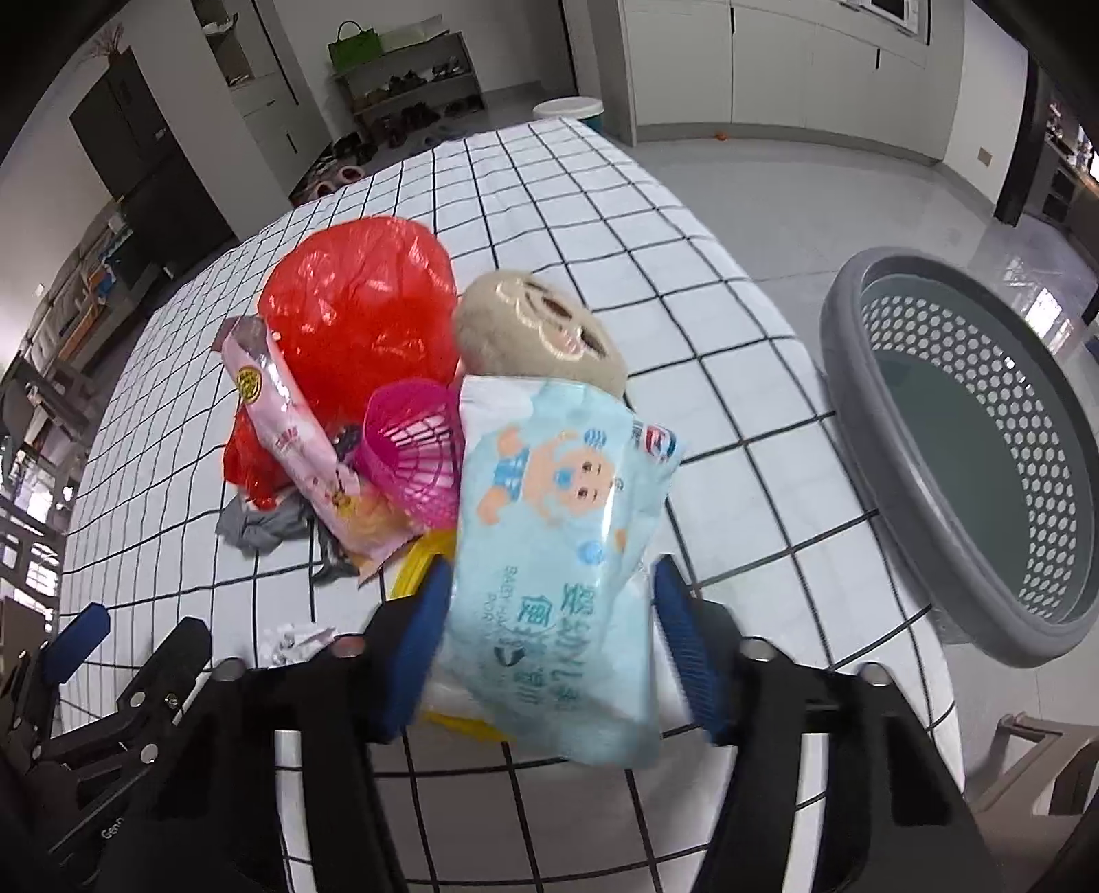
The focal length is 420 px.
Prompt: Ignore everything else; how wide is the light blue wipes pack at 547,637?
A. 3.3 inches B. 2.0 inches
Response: B.

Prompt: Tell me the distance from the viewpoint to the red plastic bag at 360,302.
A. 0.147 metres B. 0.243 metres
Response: A.

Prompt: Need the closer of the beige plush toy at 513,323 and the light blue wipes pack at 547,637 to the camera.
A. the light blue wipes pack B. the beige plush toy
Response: A.

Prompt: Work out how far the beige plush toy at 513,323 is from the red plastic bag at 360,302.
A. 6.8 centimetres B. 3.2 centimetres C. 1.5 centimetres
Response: A.

